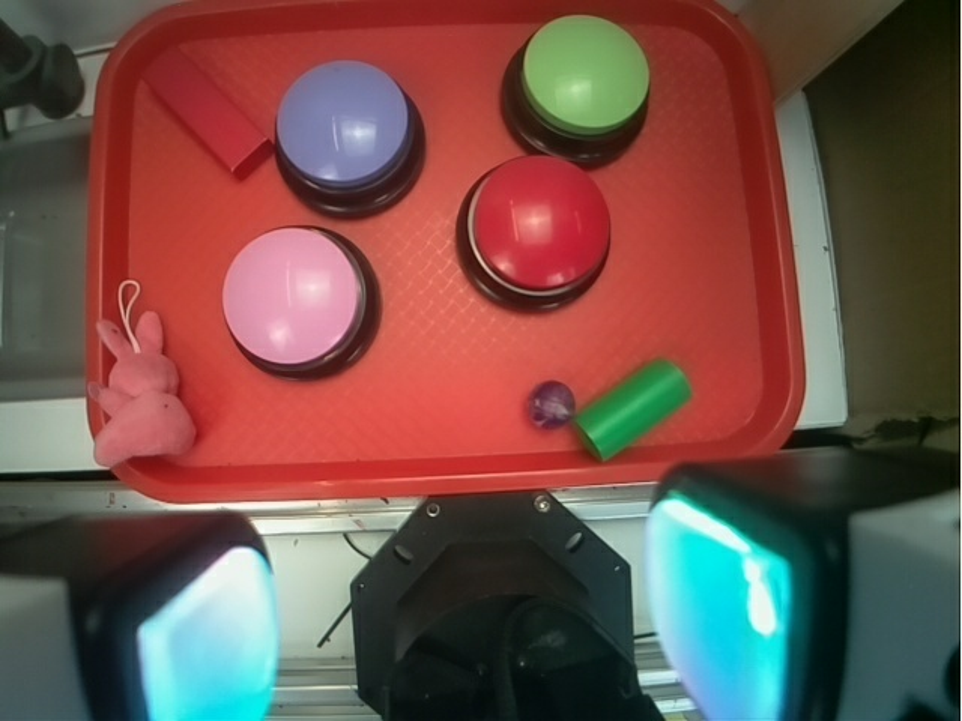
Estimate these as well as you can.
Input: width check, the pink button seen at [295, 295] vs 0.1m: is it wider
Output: no
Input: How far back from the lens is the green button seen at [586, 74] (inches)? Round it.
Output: That's 10in.
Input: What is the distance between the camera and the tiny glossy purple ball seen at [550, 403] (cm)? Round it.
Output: I'd say 26cm.
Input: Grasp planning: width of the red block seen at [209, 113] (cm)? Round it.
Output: It's about 3cm across.
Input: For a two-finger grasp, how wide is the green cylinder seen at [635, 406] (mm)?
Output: roughly 29mm
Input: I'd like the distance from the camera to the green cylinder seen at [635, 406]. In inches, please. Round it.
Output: 10in or so.
